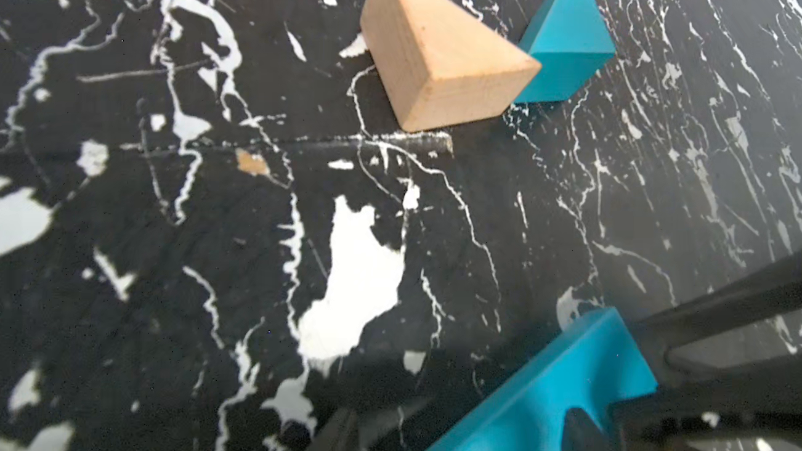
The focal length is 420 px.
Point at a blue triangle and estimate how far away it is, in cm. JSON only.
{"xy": [568, 40], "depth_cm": 13.9}
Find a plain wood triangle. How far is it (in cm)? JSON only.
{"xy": [465, 50], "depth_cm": 11.8}
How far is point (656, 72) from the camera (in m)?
0.21
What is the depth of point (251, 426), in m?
0.09
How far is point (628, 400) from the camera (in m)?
0.10
